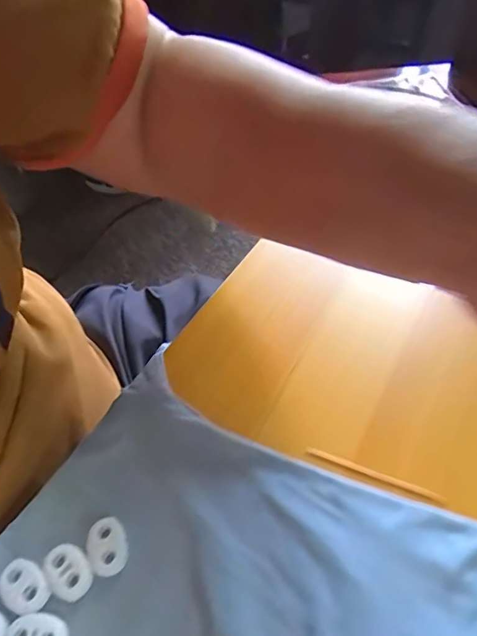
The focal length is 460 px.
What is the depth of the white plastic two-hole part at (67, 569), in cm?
17.9
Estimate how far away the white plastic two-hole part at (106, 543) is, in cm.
18.5
